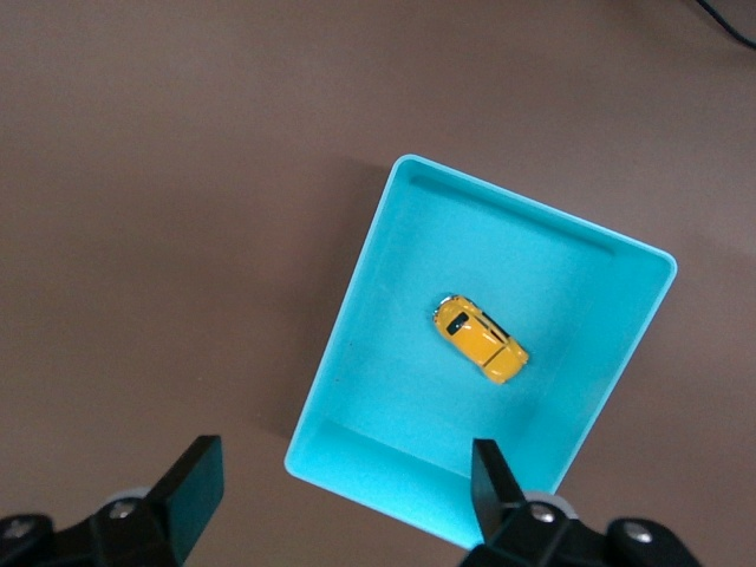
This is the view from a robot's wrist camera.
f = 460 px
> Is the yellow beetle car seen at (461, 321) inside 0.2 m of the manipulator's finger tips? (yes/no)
No.
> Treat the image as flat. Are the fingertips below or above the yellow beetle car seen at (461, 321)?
Below.
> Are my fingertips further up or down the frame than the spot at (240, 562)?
Up.
